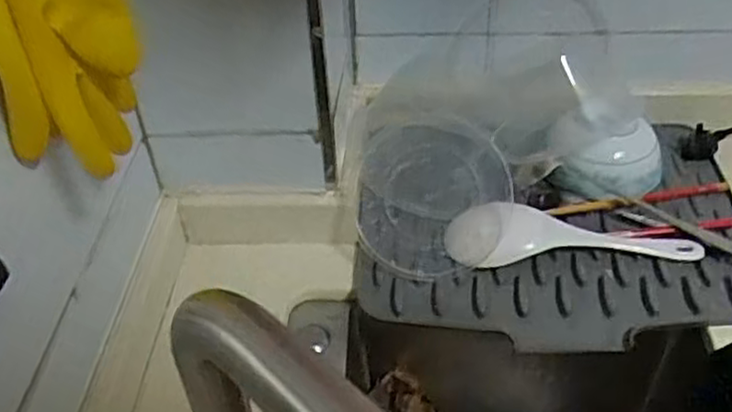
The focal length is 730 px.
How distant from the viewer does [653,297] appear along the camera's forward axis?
2.084 feet

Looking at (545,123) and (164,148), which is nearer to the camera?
(164,148)

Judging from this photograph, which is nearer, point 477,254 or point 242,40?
point 242,40

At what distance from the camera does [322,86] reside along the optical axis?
0.616 m

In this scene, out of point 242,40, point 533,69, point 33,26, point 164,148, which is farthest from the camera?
point 533,69

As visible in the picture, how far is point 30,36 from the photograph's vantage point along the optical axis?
0.382m

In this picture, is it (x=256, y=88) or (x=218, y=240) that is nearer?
(x=256, y=88)

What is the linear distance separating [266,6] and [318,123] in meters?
0.117

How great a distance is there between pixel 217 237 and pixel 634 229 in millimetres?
394

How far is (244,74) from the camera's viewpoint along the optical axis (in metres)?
0.612

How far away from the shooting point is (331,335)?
0.647m

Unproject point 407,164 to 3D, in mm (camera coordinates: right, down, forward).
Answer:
(38, -38, 655)

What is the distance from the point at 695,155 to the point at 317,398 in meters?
0.687

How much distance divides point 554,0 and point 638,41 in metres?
0.108

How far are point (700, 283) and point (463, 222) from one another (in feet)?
0.703

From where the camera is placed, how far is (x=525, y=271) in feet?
2.127

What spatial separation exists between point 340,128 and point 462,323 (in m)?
0.245

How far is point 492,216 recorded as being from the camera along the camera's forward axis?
662 mm

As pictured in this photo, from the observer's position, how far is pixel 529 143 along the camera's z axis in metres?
0.789

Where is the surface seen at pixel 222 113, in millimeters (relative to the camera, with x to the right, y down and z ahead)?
(-125, -81, 635)

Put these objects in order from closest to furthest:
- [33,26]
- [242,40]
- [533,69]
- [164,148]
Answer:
[33,26]
[242,40]
[164,148]
[533,69]

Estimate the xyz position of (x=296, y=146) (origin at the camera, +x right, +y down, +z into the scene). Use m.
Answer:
(-0.062, -0.053, 0.651)

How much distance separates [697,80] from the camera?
2.564 feet
